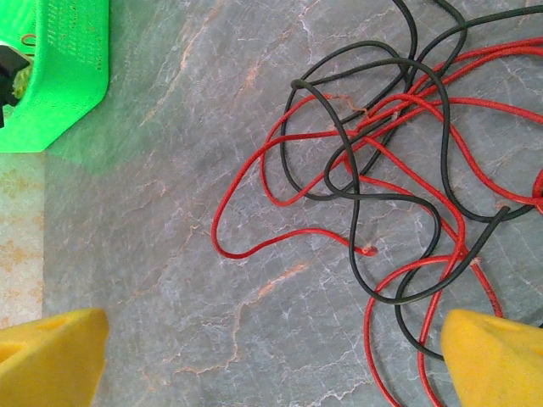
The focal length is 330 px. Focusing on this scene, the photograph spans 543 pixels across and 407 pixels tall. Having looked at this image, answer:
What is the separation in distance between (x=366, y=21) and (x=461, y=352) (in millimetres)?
210

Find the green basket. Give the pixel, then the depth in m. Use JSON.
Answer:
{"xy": [59, 68], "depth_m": 0.402}

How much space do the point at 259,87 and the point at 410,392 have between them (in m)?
0.24

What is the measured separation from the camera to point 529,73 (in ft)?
0.53

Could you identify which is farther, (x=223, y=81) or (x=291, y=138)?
(x=223, y=81)

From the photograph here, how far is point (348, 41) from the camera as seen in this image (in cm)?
22.9

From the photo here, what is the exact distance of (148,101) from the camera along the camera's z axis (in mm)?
398

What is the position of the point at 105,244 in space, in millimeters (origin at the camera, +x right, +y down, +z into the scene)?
(-225, 58, 438)

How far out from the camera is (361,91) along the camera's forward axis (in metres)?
0.22

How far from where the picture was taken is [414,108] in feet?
0.64

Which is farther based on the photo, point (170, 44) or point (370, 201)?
point (170, 44)

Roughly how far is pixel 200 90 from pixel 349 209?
0.674ft

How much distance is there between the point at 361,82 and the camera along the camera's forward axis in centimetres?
22.0

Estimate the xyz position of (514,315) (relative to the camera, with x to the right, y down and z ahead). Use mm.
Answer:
(115, 55, 158)

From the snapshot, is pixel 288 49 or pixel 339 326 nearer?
pixel 339 326

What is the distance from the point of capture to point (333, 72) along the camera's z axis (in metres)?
0.23

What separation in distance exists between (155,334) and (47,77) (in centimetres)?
32.6

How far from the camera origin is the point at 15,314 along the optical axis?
0.61 meters
